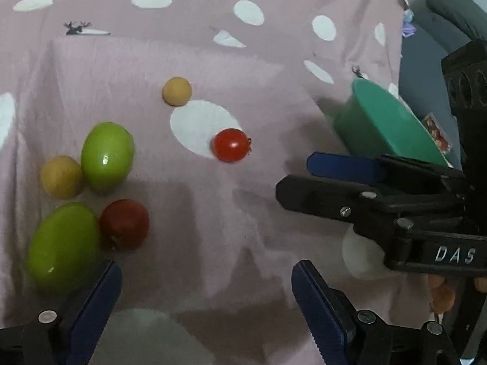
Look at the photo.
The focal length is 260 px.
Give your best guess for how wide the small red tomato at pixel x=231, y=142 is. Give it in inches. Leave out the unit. 1.2
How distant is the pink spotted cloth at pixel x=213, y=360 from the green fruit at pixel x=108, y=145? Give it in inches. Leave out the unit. 5.1
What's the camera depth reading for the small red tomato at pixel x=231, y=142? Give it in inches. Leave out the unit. 7.9
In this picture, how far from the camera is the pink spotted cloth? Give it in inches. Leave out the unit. 4.0
